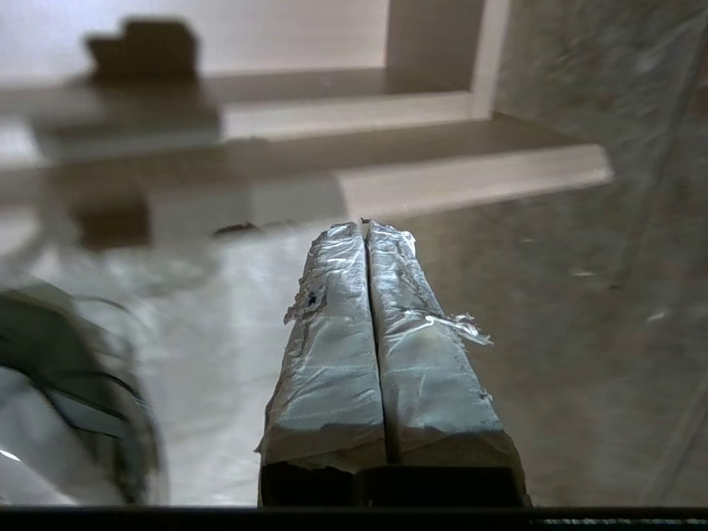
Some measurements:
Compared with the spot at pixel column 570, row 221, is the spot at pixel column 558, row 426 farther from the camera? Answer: Yes
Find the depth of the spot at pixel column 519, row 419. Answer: 542 millimeters
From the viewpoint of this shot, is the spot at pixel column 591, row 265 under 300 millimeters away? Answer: No
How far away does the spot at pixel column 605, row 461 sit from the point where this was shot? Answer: 445 millimeters
